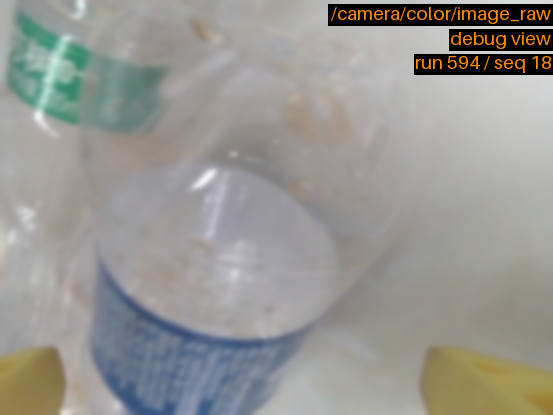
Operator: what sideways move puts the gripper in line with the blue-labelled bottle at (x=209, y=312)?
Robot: Left by 0.7 cm.
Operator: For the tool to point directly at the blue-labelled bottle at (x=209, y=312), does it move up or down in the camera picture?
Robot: Up.
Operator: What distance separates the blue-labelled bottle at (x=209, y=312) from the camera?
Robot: 7.7 cm.
